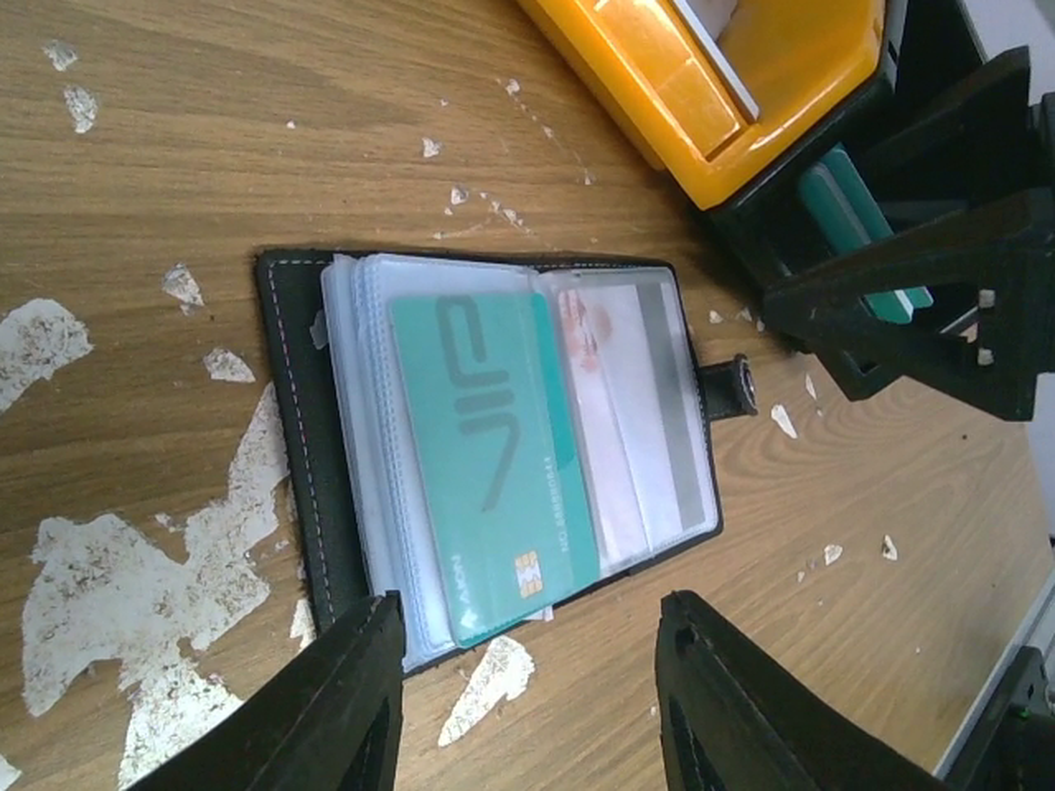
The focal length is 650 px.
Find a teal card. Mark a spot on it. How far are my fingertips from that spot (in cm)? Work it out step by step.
Where the fingertips would meet: pixel (530, 634), depth ≈ 9.5 cm
Teal card: pixel (482, 369), depth ≈ 16.8 cm
Forward = object depth - fingertip depth = 16.8 - 9.5 = 7.3 cm
Right of the fingertips ≈ -1.2 cm
Down from the fingertips ≈ -4.3 cm
Straight-line distance = √(forward² + right² + down²) = √(7.3² + (-1.2)² + (-4.3)²) = 8.6 cm
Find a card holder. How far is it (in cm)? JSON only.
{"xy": [287, 272], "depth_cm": 14.9}
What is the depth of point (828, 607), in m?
0.29
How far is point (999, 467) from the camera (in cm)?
50.0
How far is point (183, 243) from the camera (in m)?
0.14
